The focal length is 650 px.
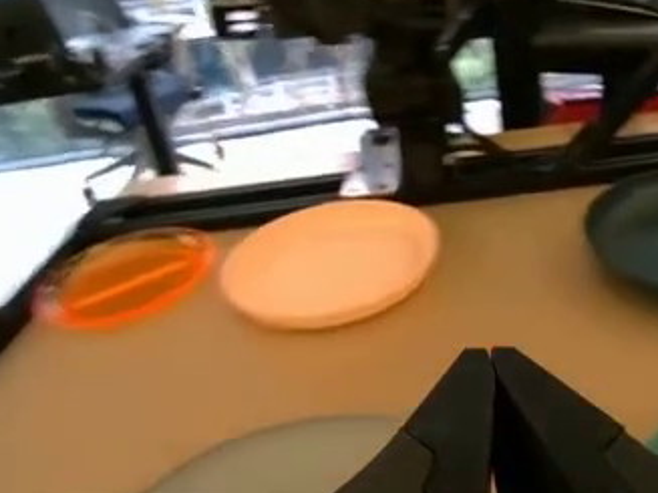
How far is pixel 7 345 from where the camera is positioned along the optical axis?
1.911ft

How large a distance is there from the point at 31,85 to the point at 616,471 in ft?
6.788

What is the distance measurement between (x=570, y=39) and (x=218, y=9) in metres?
0.553

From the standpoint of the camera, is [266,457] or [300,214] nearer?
[266,457]

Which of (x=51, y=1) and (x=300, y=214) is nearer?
(x=300, y=214)

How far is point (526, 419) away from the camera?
0.250 ft

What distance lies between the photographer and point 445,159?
62.5 cm

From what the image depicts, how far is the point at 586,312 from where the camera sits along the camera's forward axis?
1.467ft

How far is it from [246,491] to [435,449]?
31.3 centimetres

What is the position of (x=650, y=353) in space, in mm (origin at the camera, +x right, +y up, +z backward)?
(210, -70, -398)

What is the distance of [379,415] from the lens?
384 millimetres

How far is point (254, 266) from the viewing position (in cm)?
58.9

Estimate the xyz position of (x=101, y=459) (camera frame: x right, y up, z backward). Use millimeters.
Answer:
(-142, -136, -435)

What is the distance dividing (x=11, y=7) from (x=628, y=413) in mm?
2134

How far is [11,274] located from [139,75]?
956mm

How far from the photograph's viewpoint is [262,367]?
48.0 centimetres

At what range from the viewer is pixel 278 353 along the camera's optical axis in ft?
1.606

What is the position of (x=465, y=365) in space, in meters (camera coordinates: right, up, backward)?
(0.021, -0.018, -0.096)

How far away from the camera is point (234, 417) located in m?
0.439

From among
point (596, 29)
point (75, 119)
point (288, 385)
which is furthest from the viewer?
point (75, 119)

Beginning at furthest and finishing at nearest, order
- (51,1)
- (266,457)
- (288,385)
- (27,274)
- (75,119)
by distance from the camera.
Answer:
(75,119), (51,1), (27,274), (288,385), (266,457)

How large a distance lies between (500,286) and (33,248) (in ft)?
8.582

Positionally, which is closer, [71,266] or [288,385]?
[288,385]
